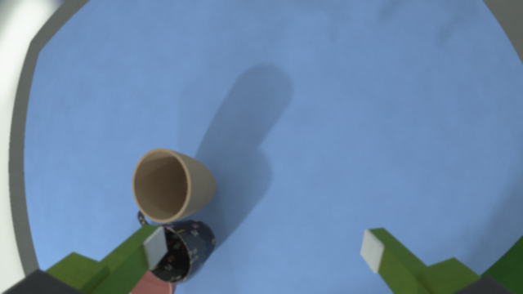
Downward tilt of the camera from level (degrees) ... 77
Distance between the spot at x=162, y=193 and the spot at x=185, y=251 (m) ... 0.109
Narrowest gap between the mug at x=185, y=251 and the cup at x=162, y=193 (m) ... 0.008
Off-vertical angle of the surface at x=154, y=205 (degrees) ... 2
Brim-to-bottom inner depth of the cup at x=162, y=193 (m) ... 0.100
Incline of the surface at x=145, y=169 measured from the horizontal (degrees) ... 89
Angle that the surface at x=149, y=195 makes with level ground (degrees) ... 88
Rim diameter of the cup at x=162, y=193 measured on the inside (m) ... 0.075
